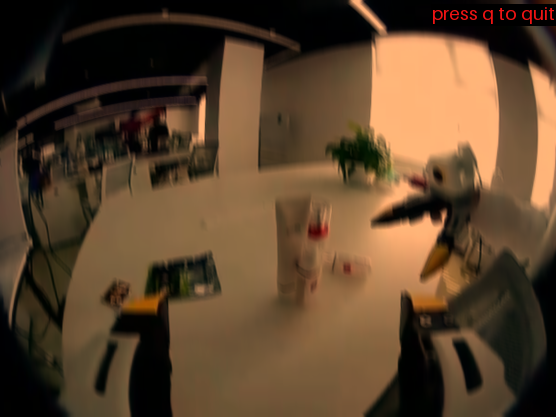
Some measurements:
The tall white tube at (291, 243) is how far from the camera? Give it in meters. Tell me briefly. 0.266 metres, roughly.
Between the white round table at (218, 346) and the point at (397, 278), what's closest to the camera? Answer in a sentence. The white round table at (218, 346) is the nearer one.
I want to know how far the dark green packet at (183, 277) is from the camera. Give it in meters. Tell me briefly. Roughly 0.340 metres from the viewpoint.
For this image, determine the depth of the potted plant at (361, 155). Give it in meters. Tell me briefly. About 0.966 metres from the camera.
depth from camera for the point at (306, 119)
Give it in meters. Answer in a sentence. It's 3.008 metres away.
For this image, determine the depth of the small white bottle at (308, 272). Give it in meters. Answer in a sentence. It's 0.265 metres away.
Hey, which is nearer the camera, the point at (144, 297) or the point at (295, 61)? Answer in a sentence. The point at (144, 297) is closer to the camera.
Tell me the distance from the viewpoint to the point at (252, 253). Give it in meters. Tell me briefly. Maybe 0.441 metres.
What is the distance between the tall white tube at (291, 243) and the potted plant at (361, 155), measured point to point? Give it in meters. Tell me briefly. Roughly 0.894 metres.
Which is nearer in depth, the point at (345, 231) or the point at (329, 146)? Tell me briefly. The point at (345, 231), it seems.
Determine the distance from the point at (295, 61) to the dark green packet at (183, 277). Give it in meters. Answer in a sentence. It comes to 3.866 metres.
